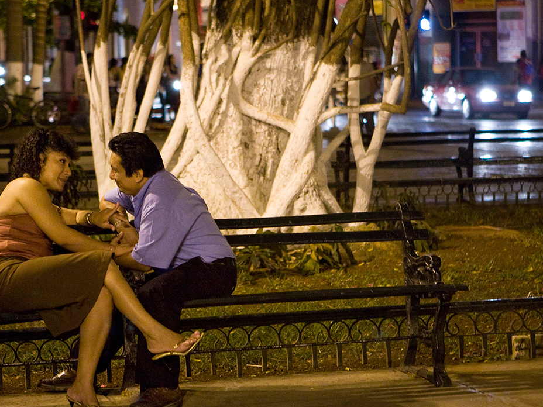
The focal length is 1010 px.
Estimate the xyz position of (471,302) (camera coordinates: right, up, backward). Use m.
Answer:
(1.03, -0.51, -5.26)

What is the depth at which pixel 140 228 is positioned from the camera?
462cm

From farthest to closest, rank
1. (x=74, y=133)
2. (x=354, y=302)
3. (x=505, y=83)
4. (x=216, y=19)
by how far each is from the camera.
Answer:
(x=505, y=83) → (x=74, y=133) → (x=216, y=19) → (x=354, y=302)

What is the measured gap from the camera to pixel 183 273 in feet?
15.3

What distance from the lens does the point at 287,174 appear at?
7.65m

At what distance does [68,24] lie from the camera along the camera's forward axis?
3444 cm

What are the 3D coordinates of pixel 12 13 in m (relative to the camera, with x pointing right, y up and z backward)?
(-6.70, 4.93, -25.74)

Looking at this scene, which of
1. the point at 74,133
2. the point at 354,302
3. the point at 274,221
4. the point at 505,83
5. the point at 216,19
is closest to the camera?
the point at 274,221

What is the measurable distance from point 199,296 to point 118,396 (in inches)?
25.4

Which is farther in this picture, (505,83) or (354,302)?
(505,83)

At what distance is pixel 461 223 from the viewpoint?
9.79 m

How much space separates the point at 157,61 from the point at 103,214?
11.3 ft

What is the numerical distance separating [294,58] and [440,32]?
3552 cm

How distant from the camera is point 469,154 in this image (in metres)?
11.9

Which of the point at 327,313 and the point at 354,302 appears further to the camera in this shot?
the point at 354,302

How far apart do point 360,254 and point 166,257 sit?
3.59m

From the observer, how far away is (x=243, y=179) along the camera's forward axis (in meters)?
8.11

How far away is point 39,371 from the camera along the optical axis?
5366 millimetres

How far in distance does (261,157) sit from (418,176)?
7469 millimetres

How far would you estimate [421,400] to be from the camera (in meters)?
4.86

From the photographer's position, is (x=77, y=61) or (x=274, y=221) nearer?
(x=274, y=221)

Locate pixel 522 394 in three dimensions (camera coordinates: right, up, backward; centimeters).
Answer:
(123, -93, -499)

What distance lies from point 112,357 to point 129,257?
509 millimetres
